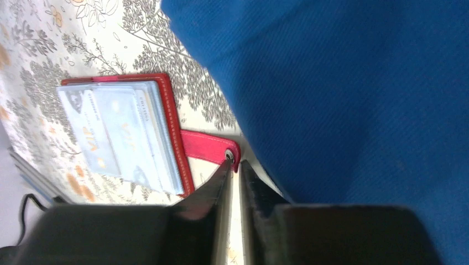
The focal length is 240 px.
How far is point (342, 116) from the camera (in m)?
0.08
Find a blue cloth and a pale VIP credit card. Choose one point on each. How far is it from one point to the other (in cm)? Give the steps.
Blue cloth: at (339, 73), depth ≈ 7.6 cm
Pale VIP credit card: at (77, 96), depth ≈ 21.4 cm
Offset in the image plane ≈ 17.8 cm
Depth offset = 21.4 − 7.6 = 13.8 cm
Total distance = √(offset in the image plane² + depth offset²) = √(17.8² + 13.8²) = 22.5 cm
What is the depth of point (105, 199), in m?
0.32
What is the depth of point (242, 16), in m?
0.08
